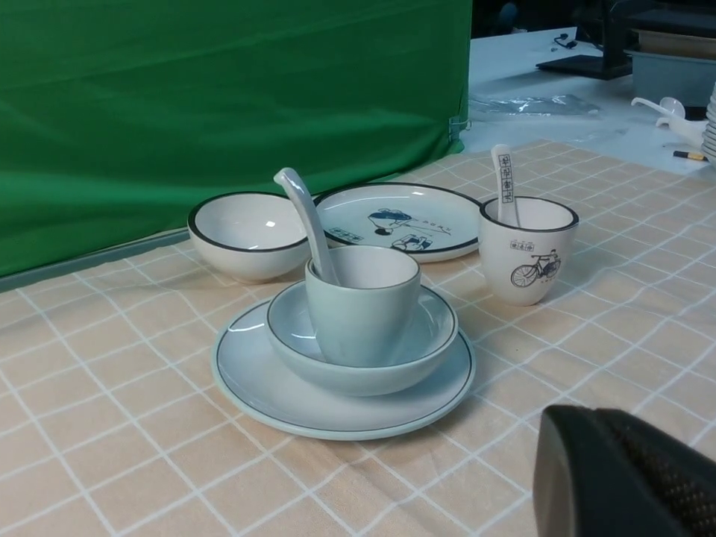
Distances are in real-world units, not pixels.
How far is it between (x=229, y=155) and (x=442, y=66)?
1.066ft

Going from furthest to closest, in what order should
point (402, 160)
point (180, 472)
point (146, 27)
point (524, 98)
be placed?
point (524, 98) → point (402, 160) → point (146, 27) → point (180, 472)

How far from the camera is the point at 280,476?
0.38m

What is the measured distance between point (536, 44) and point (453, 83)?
1.02m

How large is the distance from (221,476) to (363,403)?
10.0 centimetres

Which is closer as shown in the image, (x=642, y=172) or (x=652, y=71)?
(x=642, y=172)

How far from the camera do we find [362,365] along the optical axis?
1.387 ft

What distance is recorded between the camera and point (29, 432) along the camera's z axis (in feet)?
1.34

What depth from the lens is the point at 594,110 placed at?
1175mm

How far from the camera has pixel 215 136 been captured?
0.69 m

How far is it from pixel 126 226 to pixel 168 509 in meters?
0.35

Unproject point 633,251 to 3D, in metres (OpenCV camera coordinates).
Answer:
(0.270, -0.016, 0.672)

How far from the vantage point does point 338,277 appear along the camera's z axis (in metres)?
0.45

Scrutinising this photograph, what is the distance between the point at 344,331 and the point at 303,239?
6.12 inches

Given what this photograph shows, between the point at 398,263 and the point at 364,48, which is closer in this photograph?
the point at 398,263

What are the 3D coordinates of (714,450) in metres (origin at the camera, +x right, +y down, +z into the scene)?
(0.217, 0.111, 0.417)

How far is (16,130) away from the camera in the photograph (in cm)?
56.4

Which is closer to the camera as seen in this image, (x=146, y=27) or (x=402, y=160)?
(x=146, y=27)

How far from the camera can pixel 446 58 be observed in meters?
0.87

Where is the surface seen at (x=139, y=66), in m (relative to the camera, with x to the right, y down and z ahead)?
(-0.200, -0.185, 0.615)

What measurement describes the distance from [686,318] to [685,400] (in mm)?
116

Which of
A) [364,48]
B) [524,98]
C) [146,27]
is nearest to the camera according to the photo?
[146,27]

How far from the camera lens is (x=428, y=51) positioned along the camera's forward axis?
0.84m
